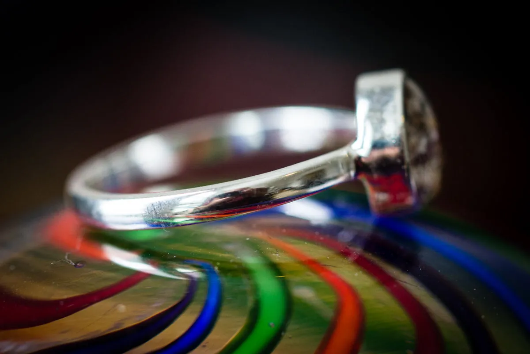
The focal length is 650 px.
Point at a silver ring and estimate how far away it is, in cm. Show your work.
Location: (363, 154)
Edges: (66, 191), (437, 133)
Apparent size = √((437 − 66)² + (191 − 133)²) = 376 px
Actual size ≈ 2.4 cm
Distance from the camera = focal length × actual size / apparent size = 650 × 2.4 / 376 = 4.1 cm
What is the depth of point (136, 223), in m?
0.039
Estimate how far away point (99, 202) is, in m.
0.041
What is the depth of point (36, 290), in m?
0.037
